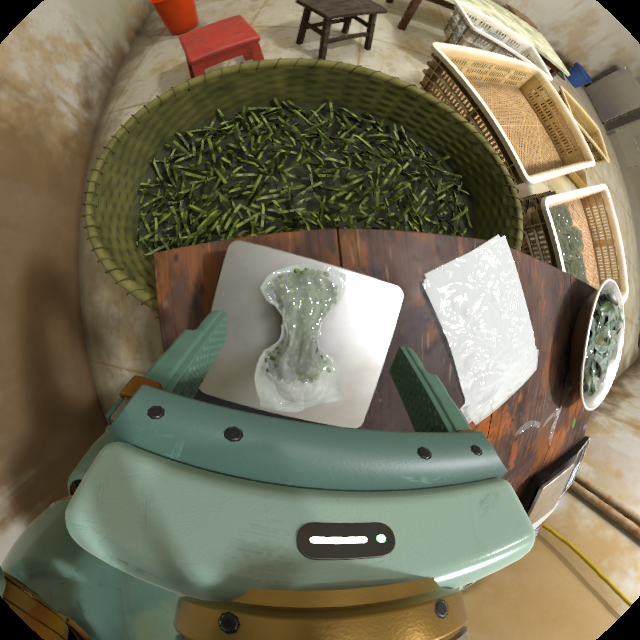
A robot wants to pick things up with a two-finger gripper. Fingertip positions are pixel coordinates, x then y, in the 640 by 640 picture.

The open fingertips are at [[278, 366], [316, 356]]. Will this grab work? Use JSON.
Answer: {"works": false, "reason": "too_narrow"}

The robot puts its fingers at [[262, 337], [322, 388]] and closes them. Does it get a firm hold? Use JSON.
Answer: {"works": true}

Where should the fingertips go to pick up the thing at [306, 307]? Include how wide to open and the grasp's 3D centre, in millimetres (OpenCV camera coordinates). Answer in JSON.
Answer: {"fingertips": [[257, 345], [345, 298]], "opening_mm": 86, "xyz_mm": [-16, 2, 215]}

